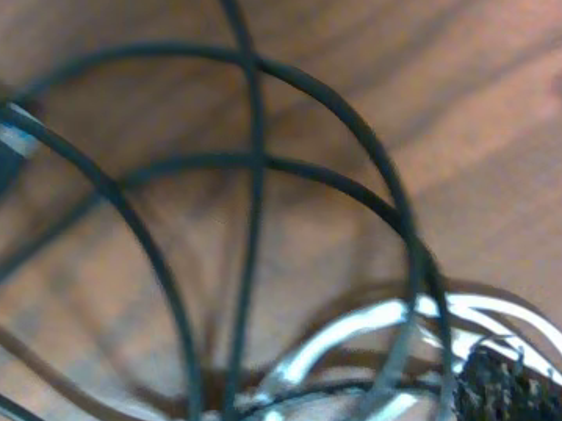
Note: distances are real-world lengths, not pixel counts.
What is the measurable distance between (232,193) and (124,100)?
45 mm

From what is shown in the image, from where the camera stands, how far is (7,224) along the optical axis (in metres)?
0.15

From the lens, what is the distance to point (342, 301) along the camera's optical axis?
0.534 feet

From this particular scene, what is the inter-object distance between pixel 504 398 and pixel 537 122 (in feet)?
0.37

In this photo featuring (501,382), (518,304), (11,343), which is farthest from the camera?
(518,304)

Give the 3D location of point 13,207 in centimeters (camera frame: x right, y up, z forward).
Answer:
(-8.5, 0.1, 15.1)

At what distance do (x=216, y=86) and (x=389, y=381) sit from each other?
10.6 centimetres

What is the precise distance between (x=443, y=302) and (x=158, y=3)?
0.13m

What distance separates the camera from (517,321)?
0.17m

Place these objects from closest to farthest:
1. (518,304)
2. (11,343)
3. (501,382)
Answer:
1. (501,382)
2. (11,343)
3. (518,304)

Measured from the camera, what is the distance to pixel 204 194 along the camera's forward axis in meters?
0.16

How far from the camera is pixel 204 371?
15.7 cm

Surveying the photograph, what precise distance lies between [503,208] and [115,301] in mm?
125

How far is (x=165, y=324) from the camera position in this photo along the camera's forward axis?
15.6cm

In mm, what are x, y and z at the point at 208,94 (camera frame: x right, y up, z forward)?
(-23, 37, 160)

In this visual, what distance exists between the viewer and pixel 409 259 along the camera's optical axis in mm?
165

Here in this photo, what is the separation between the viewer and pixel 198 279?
0.516 ft

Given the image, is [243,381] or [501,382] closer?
[501,382]

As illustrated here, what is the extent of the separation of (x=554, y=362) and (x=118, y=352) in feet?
0.44

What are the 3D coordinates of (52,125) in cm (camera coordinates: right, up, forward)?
(-7.3, 2.7, 15.3)

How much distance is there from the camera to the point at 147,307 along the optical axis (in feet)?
0.51

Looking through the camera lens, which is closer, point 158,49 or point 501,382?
point 501,382
